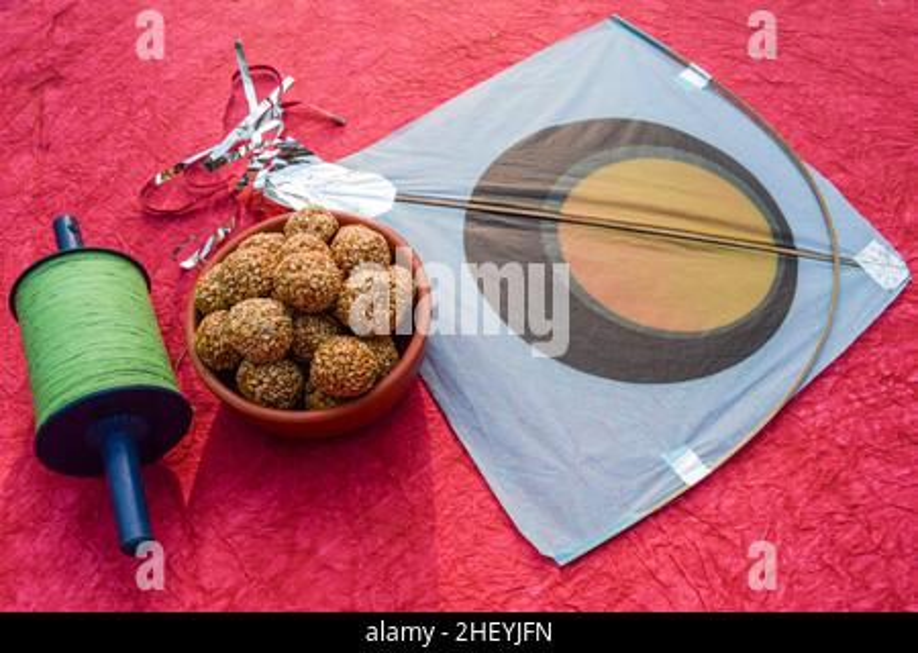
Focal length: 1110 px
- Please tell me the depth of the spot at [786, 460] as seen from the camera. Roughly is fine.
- Maybe 26 inches.
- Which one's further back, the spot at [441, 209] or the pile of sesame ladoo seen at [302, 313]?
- The spot at [441, 209] lies farther out.
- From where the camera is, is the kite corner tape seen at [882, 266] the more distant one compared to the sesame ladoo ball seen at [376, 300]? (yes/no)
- Yes
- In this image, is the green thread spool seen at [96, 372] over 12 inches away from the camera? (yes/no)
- Yes
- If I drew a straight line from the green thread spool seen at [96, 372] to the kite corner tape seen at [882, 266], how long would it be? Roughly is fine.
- approx 20 inches
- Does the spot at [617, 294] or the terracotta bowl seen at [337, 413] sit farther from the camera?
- The spot at [617, 294] is further away.
